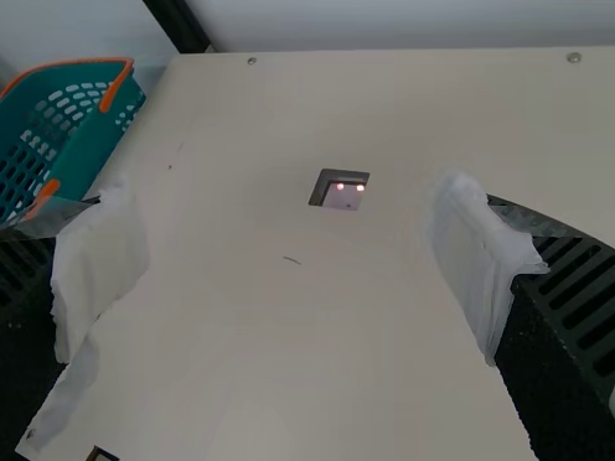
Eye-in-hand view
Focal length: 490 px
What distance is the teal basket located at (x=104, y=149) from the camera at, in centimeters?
Maybe 72.3 cm.
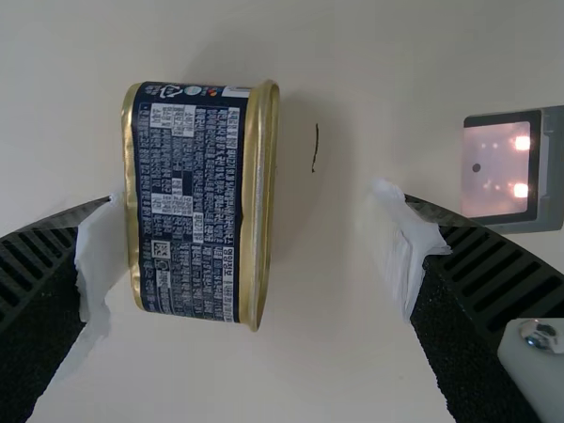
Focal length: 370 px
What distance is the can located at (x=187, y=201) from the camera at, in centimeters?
Maybe 12.8 cm.
